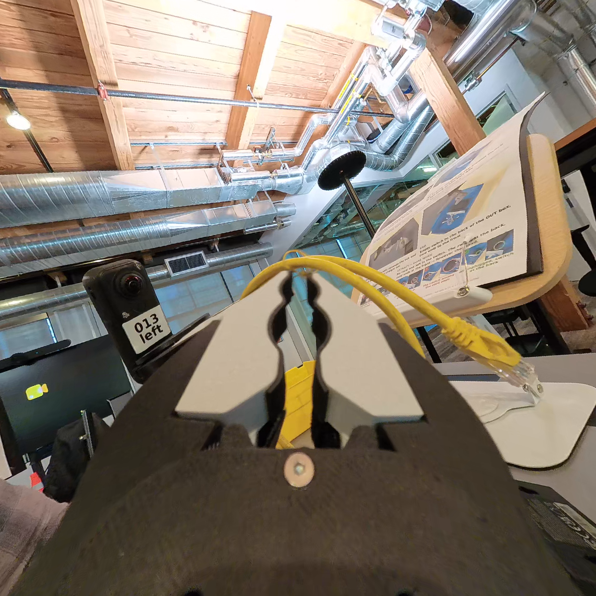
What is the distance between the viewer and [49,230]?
2990 millimetres

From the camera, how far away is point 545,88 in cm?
280.3

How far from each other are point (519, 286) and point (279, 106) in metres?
2.923

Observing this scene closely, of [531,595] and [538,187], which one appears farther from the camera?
[538,187]

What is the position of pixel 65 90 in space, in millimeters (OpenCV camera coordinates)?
(-1550, -1384, 1671)

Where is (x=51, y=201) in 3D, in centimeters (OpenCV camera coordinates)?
(-218.0, -85.2, 221.1)

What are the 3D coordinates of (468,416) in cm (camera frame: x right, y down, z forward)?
(4.3, 3.0, 6.4)

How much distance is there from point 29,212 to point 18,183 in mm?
244

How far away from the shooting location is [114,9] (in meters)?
1.735

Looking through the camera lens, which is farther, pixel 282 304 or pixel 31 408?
pixel 31 408

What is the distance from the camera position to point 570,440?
24.8 centimetres

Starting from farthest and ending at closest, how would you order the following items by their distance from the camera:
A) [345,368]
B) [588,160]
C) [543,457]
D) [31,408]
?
[31,408] > [588,160] > [543,457] > [345,368]

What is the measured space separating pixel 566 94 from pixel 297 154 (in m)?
3.079

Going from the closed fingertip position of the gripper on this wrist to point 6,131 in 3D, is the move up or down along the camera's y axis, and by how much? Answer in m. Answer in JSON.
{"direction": "up", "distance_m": 1.405}

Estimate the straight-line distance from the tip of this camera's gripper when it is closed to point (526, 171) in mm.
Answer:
315

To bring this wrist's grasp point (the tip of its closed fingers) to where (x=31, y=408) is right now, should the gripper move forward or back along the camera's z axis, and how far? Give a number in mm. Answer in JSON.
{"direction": "forward", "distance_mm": 2628}

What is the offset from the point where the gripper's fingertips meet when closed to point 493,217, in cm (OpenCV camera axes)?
(23.2, -8.1, 14.5)

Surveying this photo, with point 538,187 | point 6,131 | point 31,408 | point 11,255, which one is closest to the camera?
point 538,187

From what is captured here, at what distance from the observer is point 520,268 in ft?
0.779

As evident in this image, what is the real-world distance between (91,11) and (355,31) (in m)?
1.826

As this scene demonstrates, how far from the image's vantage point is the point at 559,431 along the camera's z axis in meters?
0.262

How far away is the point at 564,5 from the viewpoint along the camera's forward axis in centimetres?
212.7

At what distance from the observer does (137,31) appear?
6.183 ft

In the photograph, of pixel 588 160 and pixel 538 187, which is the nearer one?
pixel 538 187

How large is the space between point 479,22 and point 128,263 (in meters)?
3.307

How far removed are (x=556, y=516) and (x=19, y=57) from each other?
10.657 feet

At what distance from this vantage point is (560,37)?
8.076 feet
